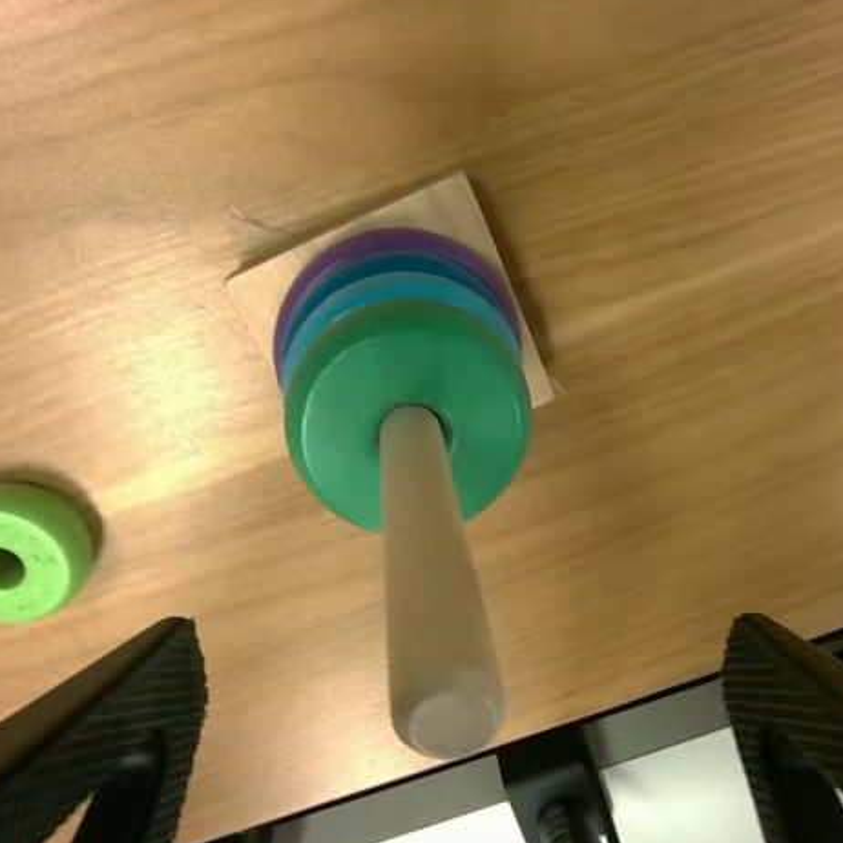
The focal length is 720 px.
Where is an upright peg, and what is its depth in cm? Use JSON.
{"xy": [437, 590], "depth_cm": 9.8}
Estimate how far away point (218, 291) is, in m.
0.244
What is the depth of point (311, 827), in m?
0.359
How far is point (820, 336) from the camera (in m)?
0.279
